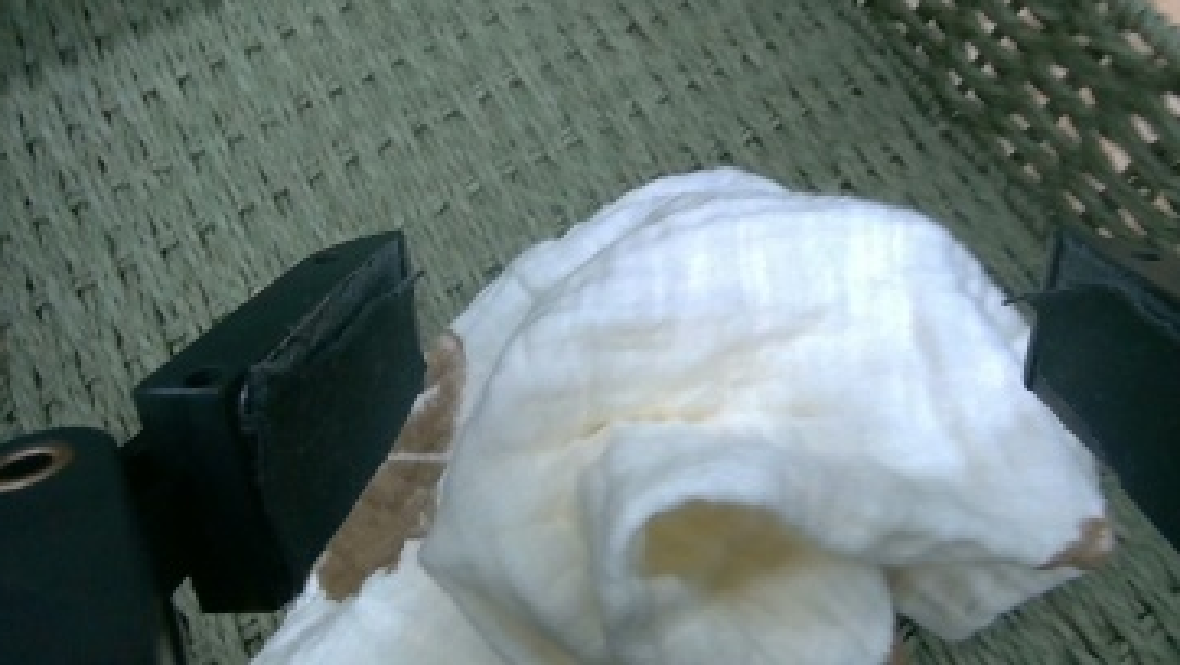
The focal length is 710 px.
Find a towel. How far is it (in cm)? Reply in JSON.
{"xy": [764, 461], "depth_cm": 12.3}
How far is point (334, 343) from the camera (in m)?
0.076
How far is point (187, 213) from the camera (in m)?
0.191
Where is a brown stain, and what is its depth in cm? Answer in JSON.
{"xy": [392, 510], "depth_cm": 16.1}
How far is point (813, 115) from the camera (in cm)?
20.2
